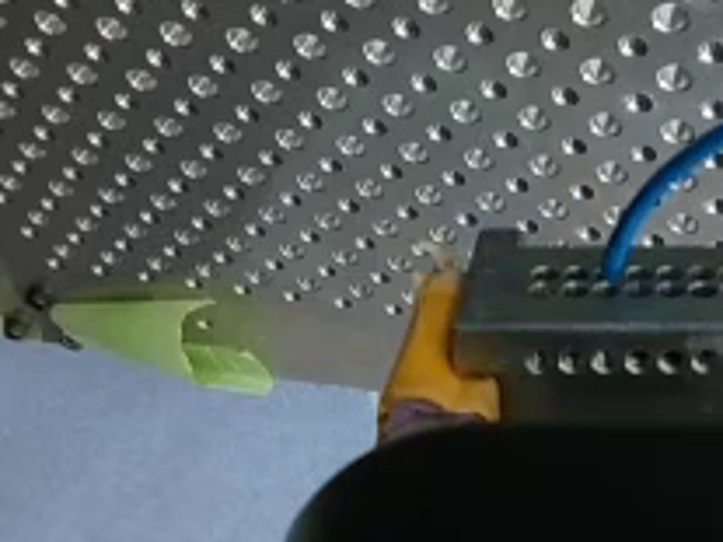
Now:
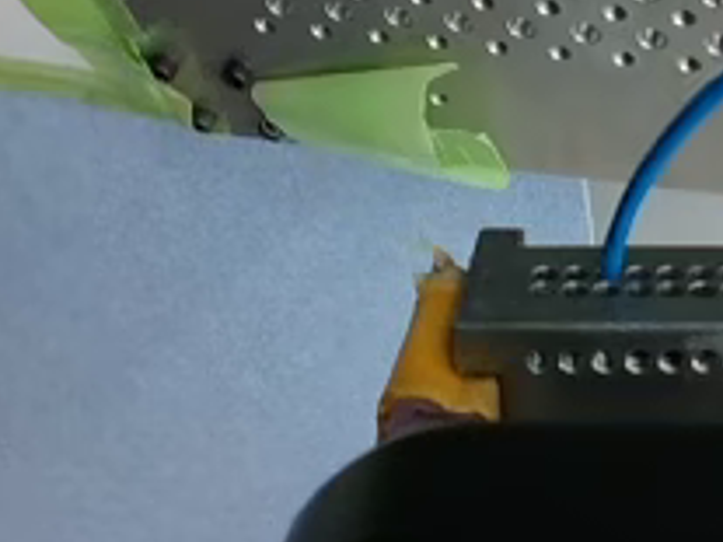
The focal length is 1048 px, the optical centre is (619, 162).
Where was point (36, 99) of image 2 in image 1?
out of view
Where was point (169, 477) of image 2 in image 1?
out of view
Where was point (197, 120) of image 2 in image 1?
[9, 330]
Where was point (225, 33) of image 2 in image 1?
[28, 265]
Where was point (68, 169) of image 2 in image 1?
out of view
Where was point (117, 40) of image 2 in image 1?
out of view
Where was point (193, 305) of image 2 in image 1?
[23, 478]
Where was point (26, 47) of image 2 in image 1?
out of view
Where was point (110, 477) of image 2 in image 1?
out of view
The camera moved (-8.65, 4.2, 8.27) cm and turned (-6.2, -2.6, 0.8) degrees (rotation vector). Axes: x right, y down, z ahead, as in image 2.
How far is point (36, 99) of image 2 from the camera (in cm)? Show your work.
Same point in image 1: out of view, so can't triangulate
Depth ≈ 44.5 cm
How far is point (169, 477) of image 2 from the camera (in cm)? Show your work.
Same point in image 1: out of view, so can't triangulate
Depth ≈ 62.8 cm
